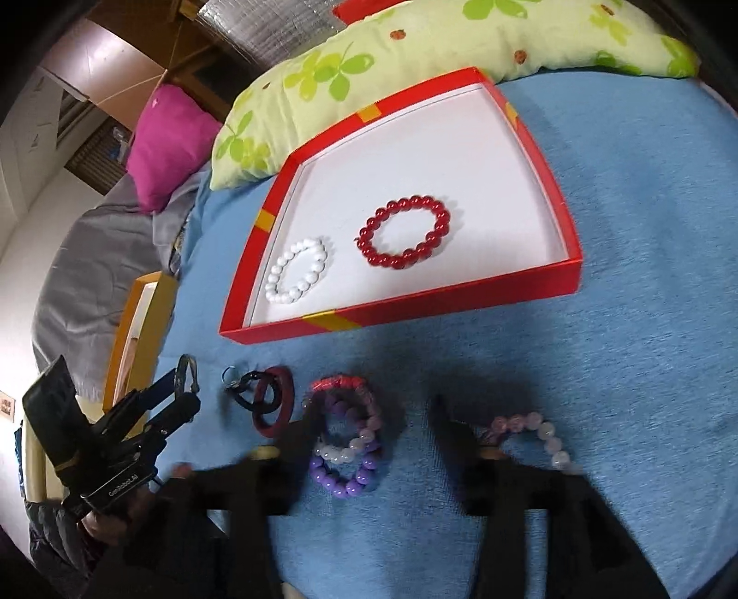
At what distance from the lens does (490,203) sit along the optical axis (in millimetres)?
156

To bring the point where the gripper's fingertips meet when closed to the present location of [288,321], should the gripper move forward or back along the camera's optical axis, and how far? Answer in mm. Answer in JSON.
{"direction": "forward", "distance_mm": 48}

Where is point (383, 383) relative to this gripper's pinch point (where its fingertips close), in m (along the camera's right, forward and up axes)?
(0.004, 0.026, 0.004)

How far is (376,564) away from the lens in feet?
0.375

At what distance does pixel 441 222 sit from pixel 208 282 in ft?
1.220

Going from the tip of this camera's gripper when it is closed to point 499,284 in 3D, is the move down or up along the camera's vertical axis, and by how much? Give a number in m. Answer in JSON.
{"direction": "up", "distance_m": 0.054}

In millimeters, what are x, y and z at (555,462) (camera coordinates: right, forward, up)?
(76, 90, -58)

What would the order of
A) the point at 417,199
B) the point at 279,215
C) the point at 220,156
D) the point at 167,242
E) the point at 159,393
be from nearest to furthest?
the point at 417,199
the point at 159,393
the point at 279,215
the point at 220,156
the point at 167,242

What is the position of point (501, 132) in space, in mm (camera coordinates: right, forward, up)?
(102, 171, 154)

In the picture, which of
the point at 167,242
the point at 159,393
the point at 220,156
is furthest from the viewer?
the point at 167,242

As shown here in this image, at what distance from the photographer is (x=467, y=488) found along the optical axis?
0.069 metres

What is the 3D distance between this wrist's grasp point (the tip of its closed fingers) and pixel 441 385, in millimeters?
34

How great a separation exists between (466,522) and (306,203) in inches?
12.15

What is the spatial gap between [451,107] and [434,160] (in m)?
0.094

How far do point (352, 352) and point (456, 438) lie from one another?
0.334ft

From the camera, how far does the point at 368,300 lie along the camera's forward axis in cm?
18.0

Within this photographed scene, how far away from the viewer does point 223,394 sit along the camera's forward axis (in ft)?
0.808

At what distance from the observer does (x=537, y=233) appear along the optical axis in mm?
133

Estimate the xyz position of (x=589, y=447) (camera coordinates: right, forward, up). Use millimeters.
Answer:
(92, 86, -52)

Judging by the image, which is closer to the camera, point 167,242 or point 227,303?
point 227,303

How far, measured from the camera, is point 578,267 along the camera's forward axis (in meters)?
0.095

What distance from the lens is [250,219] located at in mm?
385

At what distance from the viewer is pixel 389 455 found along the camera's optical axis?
137mm

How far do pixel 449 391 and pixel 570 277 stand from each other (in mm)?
80

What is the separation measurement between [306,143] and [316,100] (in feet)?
0.222

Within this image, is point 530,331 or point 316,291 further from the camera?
point 316,291

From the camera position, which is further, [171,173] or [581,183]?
[171,173]
